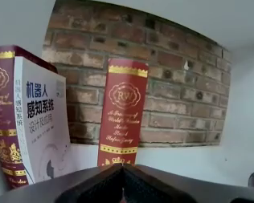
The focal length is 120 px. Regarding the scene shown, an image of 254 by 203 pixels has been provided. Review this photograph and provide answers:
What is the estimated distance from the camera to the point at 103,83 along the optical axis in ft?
1.286

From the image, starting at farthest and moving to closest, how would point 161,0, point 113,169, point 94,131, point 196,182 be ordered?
point 94,131, point 161,0, point 113,169, point 196,182

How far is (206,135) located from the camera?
0.521 m

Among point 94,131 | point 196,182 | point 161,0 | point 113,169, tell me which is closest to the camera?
point 196,182

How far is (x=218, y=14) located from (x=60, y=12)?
1.665ft

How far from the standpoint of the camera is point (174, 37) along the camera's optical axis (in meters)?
0.437

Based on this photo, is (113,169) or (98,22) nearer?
(113,169)

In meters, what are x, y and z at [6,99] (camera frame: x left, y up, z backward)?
(0.142, 0.002, -0.107)

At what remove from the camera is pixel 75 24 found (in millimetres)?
352

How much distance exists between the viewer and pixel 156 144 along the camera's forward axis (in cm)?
45.5

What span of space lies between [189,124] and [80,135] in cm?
43.6

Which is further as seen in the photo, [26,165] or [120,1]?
[120,1]

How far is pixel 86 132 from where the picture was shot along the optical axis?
39.0 cm

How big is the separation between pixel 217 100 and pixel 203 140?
0.671ft

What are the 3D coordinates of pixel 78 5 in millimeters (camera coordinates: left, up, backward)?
(168, 341, -346)

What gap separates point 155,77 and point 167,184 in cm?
39.9

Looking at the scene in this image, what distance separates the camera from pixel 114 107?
0.136 meters

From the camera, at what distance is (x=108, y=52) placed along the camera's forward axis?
388 mm

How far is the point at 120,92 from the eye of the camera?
133mm

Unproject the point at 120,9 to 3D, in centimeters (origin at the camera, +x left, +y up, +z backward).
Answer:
(1.8, 33.8, -38.1)

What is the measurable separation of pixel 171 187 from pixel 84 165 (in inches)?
12.26

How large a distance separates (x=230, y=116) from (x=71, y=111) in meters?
0.641

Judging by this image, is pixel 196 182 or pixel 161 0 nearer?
pixel 196 182
